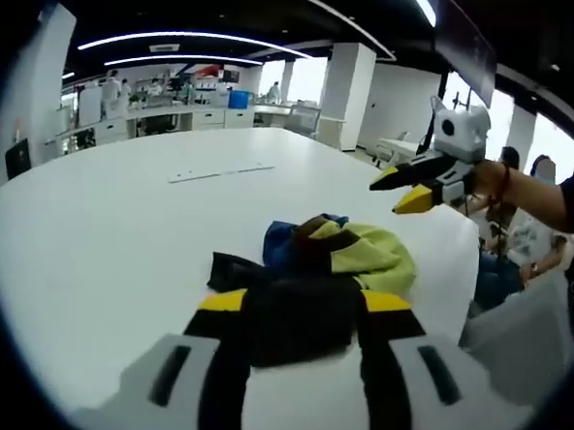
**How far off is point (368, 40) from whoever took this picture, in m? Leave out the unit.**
2.873

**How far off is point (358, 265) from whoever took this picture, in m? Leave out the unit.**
0.214

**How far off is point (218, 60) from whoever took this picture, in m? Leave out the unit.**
5.105

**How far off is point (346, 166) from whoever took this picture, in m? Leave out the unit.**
0.720

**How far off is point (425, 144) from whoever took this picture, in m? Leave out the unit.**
0.760

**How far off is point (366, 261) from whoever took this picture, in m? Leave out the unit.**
0.212

